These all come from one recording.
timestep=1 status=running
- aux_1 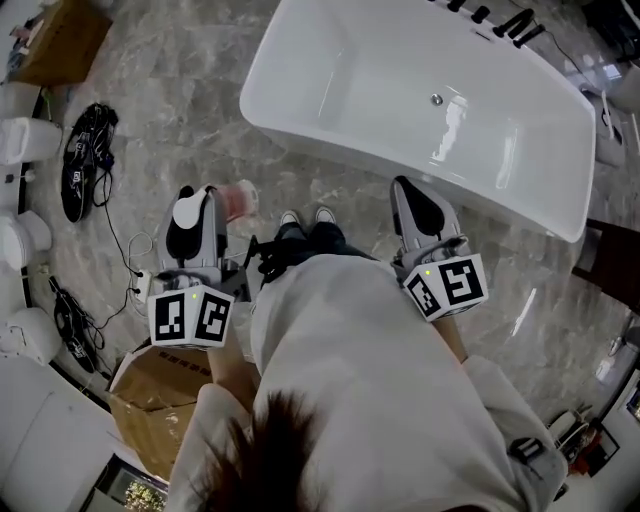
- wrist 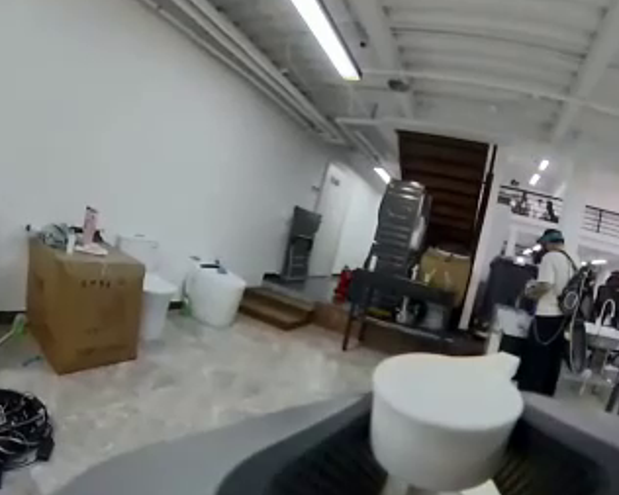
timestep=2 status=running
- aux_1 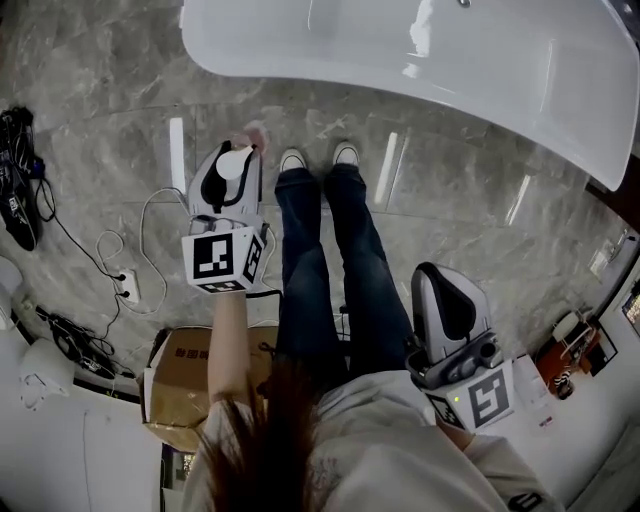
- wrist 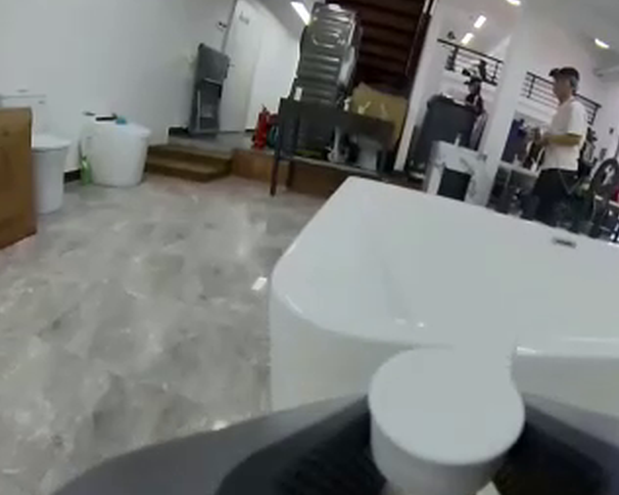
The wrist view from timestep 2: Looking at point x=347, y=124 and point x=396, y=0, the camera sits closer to point x=347, y=124.
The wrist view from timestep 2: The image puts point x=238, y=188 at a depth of 2.81 metres.
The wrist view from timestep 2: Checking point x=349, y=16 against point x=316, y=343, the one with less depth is point x=316, y=343.
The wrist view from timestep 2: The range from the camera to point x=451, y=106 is 2.72 metres.
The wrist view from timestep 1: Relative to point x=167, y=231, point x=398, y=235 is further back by 0.46 metres.
